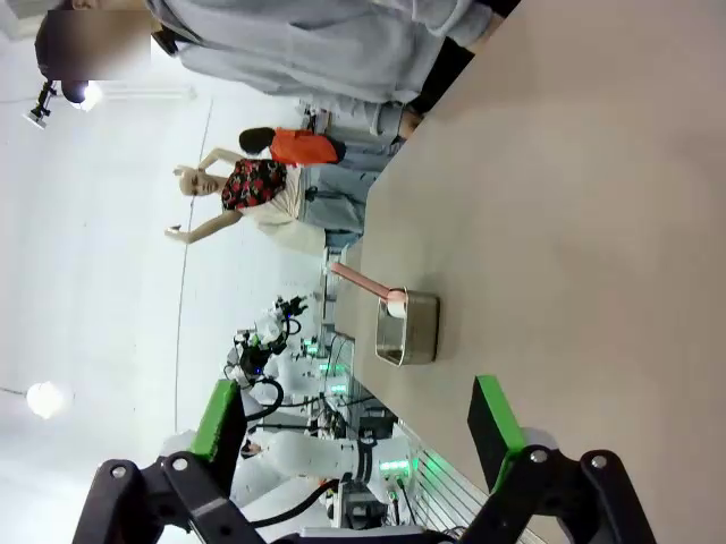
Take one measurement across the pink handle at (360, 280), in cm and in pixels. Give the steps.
True size ≈ 10.9 cm
Edges: (331, 265), (388, 295)
Apparent size = √((388 - 331)² + (295 - 265)²) = 64 px
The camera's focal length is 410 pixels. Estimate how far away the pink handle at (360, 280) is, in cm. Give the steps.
Distance from the camera = focal length · true size / apparent size = 410 · 10.9 / 64 = 69.8 cm
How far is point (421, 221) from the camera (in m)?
0.756
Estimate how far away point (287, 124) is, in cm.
501.0
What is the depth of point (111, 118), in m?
4.496
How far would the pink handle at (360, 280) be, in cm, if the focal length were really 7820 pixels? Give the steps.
Distance from the camera = focal length · true size / apparent size = 7820 · 10.9 / 64 = 1331.8 cm
